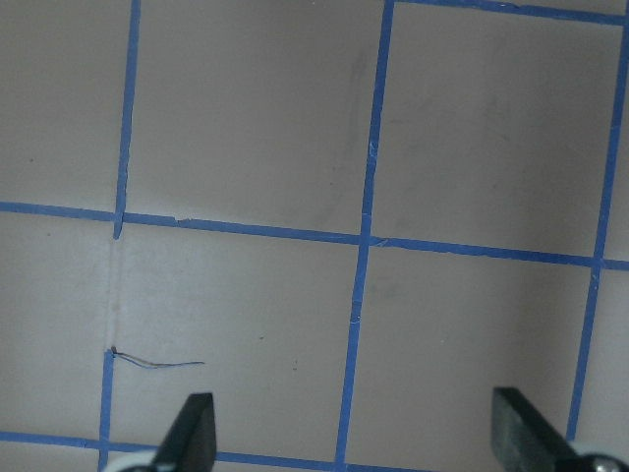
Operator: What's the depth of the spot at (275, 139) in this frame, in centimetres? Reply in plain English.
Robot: In camera coordinates, the spot at (275, 139) has a depth of 45 centimetres.
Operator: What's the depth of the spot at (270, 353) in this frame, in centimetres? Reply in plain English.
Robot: In camera coordinates, the spot at (270, 353) has a depth of 47 centimetres.
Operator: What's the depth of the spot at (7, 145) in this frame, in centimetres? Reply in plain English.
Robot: In camera coordinates, the spot at (7, 145) has a depth of 45 centimetres.
